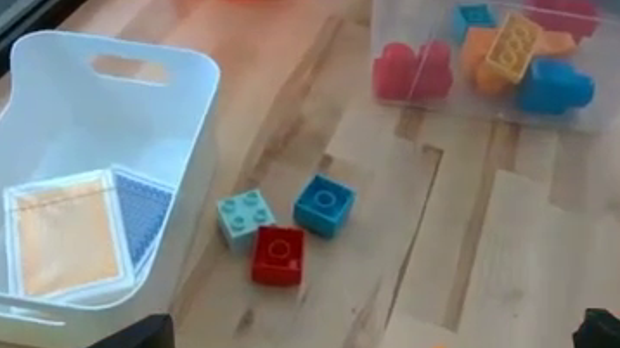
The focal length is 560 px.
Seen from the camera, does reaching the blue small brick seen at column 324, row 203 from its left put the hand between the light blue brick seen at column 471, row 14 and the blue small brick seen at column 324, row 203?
No.

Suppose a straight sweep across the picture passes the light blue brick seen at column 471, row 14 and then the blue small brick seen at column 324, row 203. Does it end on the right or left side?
Left.

